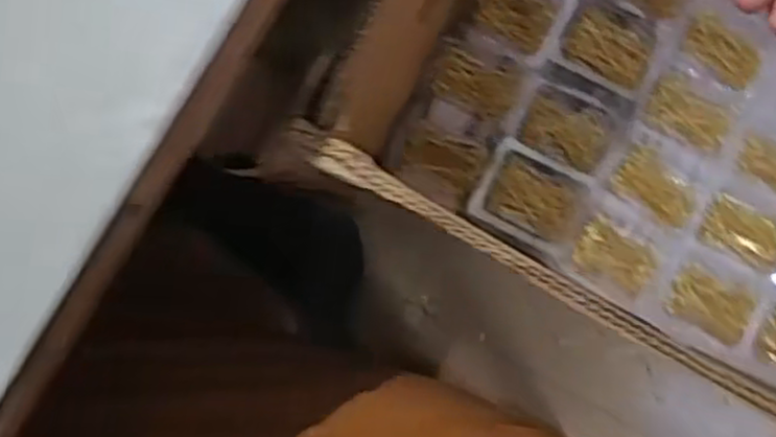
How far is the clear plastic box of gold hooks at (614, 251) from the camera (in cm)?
65.8
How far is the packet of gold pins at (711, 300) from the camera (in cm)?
66.1
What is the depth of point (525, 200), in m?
0.651
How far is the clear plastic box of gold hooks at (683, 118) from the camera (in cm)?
67.8
